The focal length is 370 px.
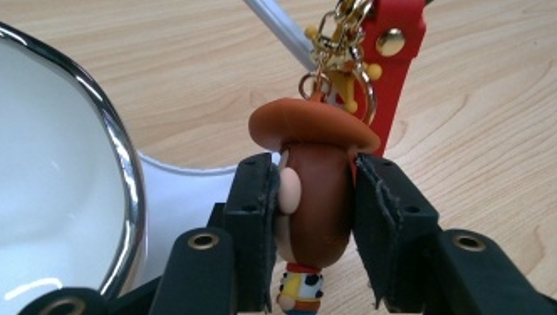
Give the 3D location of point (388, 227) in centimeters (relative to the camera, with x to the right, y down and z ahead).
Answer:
(2.3, 1.5, 7.7)

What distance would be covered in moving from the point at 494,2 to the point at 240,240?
40.0cm

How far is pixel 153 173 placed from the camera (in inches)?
7.11

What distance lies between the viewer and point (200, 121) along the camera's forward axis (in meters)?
0.22

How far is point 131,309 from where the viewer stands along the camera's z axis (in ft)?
0.21

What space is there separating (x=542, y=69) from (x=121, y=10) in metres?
0.34

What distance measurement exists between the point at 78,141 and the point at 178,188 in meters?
0.06

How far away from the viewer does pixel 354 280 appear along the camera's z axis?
6.76 inches

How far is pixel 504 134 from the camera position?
246mm

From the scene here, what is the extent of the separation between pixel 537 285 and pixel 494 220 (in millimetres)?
38

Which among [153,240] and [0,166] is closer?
[0,166]

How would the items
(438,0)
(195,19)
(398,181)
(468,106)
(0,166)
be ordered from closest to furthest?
1. (398,181)
2. (0,166)
3. (468,106)
4. (195,19)
5. (438,0)

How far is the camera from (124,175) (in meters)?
0.11

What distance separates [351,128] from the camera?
3.74 inches

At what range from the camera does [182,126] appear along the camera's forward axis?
0.22m

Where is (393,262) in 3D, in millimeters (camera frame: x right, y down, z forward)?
(24, 22, 76)

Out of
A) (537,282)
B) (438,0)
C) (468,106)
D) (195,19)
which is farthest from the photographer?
(438,0)

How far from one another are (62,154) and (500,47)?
337 millimetres

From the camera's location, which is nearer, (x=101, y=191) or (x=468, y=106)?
(x=101, y=191)

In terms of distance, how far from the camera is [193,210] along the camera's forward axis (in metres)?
0.17

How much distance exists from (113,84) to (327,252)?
0.628 ft

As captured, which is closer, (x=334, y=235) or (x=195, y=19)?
(x=334, y=235)

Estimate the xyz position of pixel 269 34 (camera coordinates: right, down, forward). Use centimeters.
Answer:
(-0.7, -9.5, 28.2)
